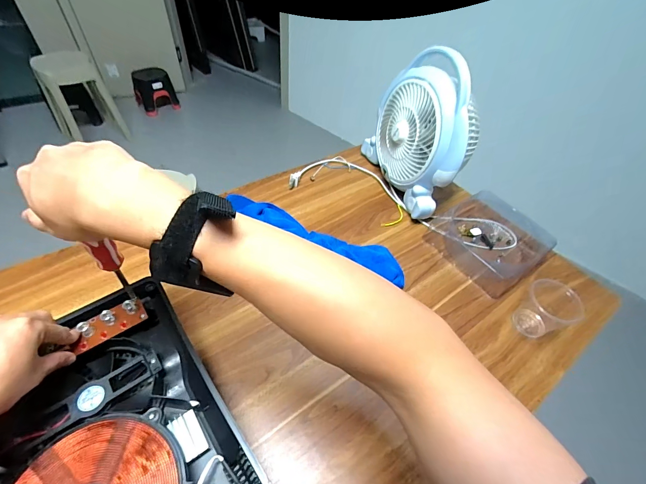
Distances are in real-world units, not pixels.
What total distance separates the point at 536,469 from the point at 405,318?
10.0 centimetres

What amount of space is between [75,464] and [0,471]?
9.1 centimetres

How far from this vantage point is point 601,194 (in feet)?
1.64

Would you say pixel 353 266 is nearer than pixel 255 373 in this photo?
Yes

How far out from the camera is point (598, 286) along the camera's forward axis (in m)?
0.54

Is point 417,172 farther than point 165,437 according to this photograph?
Yes

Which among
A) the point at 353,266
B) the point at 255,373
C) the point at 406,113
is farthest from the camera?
the point at 406,113

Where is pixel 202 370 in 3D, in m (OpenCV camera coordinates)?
(-0.136, 0.145, 0.355)

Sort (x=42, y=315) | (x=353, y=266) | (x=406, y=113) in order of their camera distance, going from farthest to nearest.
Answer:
1. (x=406, y=113)
2. (x=42, y=315)
3. (x=353, y=266)

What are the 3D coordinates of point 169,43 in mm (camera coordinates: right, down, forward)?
(-1119, -1456, 2295)

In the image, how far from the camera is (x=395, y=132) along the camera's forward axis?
0.61 m

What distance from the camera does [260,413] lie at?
38.2cm

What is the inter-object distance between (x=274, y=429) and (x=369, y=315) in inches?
10.18

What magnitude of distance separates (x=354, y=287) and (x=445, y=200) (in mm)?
572

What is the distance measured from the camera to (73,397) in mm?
335

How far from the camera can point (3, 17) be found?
1.83m

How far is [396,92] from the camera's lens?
0.63 metres

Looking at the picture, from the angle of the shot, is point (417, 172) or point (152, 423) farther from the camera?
point (417, 172)

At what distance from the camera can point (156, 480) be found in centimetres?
29.2

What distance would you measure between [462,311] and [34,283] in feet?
2.17

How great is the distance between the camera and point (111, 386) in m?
0.35

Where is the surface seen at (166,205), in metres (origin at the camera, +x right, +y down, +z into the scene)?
(-0.102, -0.024, 0.204)

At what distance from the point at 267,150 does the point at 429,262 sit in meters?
2.41
